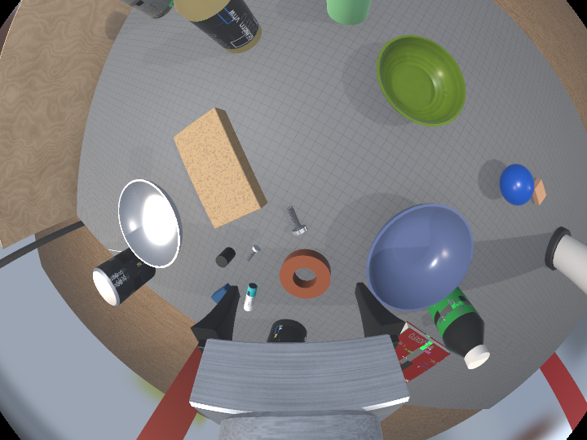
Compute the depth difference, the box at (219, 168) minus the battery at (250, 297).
-7.0 cm

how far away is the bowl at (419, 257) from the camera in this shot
26.0 cm

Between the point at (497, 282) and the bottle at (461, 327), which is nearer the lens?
the bottle at (461, 327)

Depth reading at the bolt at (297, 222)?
26.5 cm

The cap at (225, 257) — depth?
28.1 cm

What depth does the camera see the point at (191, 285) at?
34.6 cm

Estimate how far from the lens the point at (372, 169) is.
24.3 cm

